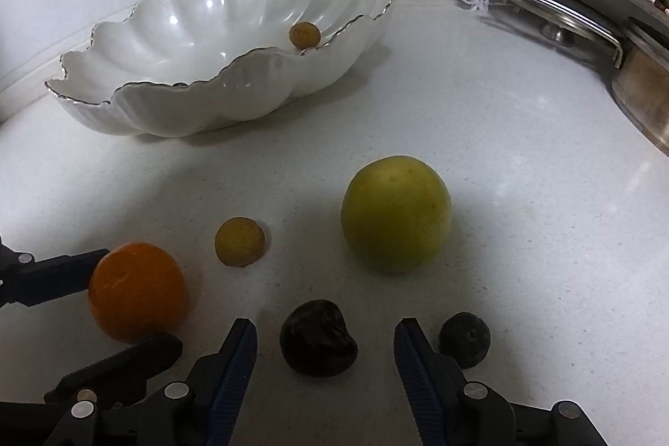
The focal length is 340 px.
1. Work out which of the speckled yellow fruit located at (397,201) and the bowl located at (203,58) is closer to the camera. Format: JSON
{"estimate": "speckled yellow fruit"}
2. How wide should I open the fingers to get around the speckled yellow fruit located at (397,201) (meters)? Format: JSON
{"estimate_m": 0.046}
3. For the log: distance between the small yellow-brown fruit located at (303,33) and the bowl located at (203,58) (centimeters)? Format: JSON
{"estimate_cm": 10.4}
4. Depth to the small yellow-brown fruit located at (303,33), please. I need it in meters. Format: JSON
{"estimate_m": 0.248}
